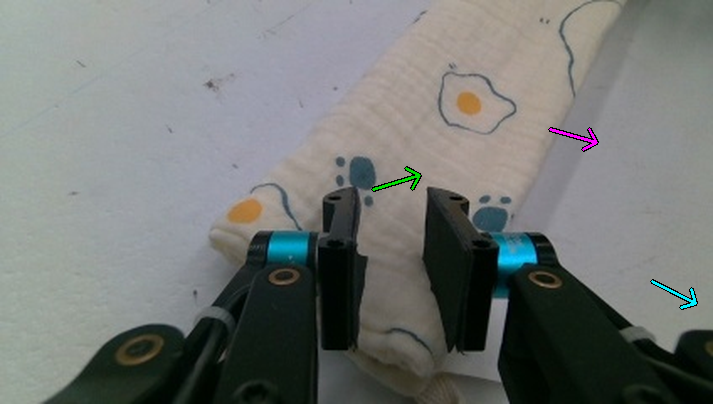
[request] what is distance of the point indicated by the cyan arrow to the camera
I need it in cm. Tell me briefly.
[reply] Maybe 12.1 cm.
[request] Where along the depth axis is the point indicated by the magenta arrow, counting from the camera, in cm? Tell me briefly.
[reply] I'd estimate 15.2 cm.
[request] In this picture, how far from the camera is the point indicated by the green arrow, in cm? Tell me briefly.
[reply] Its depth is about 12.2 cm.
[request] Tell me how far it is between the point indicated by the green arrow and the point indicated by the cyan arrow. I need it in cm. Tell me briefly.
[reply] Looks like 10.2 cm.
